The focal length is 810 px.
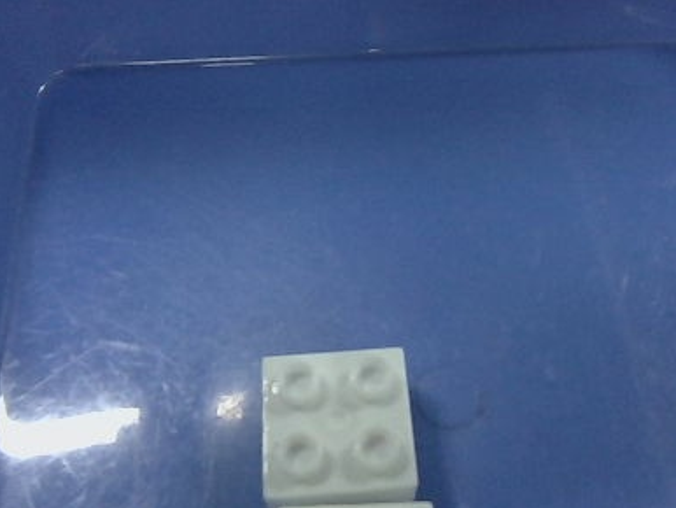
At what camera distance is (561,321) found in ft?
0.736

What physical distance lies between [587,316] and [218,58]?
0.141 m

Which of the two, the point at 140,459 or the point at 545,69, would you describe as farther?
the point at 545,69

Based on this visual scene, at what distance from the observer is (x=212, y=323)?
226 mm

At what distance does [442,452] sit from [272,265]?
0.072 meters

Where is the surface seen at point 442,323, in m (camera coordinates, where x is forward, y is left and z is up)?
(0.225, -0.029, -0.019)

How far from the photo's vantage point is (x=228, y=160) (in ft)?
0.837

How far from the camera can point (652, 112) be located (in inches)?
10.24

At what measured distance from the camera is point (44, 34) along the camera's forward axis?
25.2cm

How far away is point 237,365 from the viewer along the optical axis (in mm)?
220

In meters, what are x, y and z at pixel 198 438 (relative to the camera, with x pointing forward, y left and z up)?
(0.209, 0.035, -0.047)

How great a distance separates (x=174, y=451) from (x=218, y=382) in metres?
0.021

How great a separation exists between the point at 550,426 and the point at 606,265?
0.176ft

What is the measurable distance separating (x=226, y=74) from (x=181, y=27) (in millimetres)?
20

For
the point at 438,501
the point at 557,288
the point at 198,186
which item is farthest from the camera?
the point at 198,186

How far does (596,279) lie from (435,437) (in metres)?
0.068

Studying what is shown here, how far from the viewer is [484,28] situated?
0.259 meters

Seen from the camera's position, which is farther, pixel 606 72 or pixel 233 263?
pixel 606 72

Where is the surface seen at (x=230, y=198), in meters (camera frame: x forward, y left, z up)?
(0.248, 0.032, 0.017)

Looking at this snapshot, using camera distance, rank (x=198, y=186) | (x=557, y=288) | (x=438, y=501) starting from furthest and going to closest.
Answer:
1. (x=198, y=186)
2. (x=557, y=288)
3. (x=438, y=501)

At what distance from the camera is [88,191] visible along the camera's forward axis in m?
0.250

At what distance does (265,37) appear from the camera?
0.847 ft

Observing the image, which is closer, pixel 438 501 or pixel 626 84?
pixel 438 501
